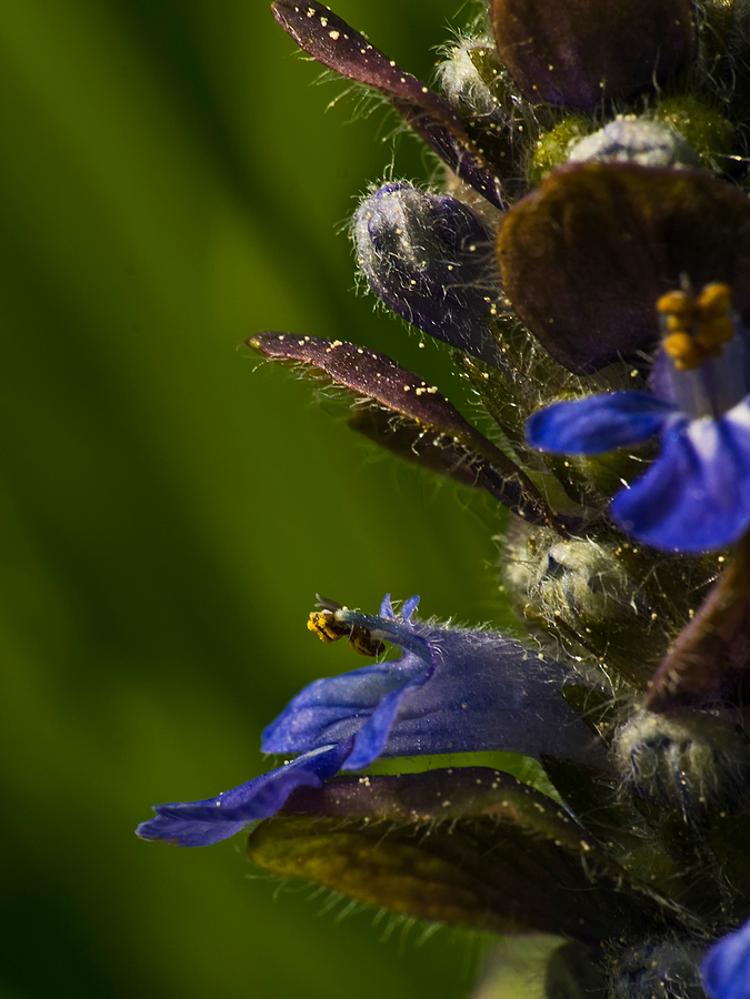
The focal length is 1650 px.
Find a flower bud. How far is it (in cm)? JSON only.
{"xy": [429, 263], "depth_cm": 5.6}
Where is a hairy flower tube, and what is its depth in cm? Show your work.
Location: (398, 716)
Opposite edges: (138, 829), (565, 666)
Size in the image = sqrt((565 - 138)^2 + (829 - 666)^2) = 457 px
Actual size ≈ 1.5 cm
Depth = focal length * actual size / size in the image = 1650 * 1.5 / 457 = 5.4 cm
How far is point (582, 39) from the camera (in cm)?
5.0
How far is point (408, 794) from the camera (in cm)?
5.0
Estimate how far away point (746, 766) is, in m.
0.049
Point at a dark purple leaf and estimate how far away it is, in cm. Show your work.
Location: (458, 854)
Opposite edges: (258, 827), (668, 904)
Size in the image = sqrt((668 - 258)^2 + (904 - 827)^2) = 417 px
Actual size ≈ 1.3 cm
Depth = focal length * actual size / size in the image = 1650 * 1.3 / 417 = 5.1 cm
